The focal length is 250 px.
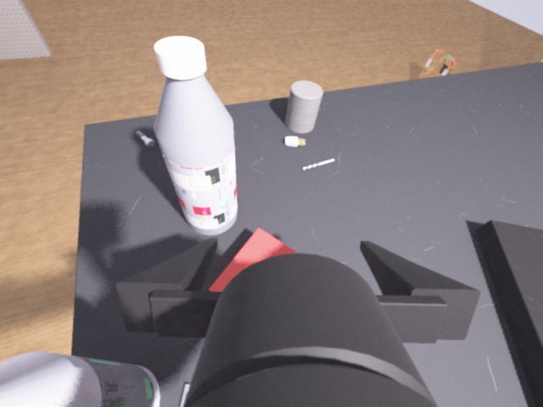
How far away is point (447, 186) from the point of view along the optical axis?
380mm

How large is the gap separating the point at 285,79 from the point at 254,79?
24.6 centimetres

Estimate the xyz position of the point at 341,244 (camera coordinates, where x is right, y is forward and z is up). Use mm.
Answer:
(86, 307, -51)

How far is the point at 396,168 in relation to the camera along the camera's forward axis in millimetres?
394

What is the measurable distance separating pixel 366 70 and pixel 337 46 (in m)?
0.480

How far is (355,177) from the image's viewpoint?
0.375 m

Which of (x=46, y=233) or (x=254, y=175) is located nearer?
(x=254, y=175)

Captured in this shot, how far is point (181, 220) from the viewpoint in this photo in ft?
1.011

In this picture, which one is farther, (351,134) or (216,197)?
(351,134)

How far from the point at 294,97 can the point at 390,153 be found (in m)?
0.182

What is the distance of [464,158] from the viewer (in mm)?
423

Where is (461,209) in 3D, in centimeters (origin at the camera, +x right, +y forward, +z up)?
(27.2, 35.7, -0.8)

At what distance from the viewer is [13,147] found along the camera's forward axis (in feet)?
4.433

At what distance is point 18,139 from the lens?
1389 millimetres

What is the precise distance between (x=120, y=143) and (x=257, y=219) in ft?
0.793

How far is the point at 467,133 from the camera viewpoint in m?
0.465

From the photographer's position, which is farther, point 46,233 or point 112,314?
point 46,233
